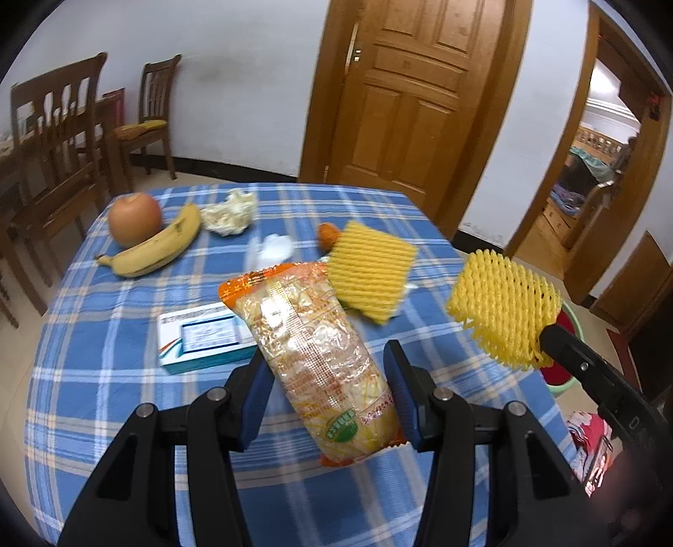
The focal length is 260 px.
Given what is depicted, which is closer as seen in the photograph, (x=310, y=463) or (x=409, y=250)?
(x=310, y=463)

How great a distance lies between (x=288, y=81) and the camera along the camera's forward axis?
1.065 metres

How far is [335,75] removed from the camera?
105.8cm

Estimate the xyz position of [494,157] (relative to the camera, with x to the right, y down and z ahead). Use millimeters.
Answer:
(828, -618, 1033)

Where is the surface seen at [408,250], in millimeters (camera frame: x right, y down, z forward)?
(71, -27, 239)

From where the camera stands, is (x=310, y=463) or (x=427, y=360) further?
(x=427, y=360)

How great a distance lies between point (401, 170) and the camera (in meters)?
1.462

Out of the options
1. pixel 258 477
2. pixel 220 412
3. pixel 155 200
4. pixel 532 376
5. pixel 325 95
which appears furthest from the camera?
pixel 325 95

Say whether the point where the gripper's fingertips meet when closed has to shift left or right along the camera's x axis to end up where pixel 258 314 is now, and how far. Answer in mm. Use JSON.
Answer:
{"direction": "left", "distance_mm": 31}

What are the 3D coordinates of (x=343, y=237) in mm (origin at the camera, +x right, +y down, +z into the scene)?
(9, -38, 243)

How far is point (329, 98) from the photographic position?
1138 millimetres

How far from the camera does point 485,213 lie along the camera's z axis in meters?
1.247

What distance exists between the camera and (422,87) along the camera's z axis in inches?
42.95

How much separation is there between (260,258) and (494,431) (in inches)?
7.37

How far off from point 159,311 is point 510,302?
0.925ft

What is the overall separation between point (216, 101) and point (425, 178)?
139.4 centimetres

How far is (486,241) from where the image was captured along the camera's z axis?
1.350m

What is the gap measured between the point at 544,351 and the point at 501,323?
0.037 m

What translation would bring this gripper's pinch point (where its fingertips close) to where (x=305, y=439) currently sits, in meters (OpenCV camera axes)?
(-0.020, 0.079, 0.025)

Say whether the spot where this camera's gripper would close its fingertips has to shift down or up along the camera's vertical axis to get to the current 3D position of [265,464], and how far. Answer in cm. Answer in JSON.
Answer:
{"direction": "down", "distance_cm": 9.0}

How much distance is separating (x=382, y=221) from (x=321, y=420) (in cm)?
34.0

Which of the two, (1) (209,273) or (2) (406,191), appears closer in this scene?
(1) (209,273)

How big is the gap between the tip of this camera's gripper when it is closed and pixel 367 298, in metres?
0.105

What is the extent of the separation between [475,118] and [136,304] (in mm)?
1604

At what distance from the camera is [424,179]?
1.448 meters

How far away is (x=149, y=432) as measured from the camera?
52 millimetres

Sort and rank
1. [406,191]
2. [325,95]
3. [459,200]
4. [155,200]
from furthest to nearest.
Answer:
[406,191], [459,200], [325,95], [155,200]
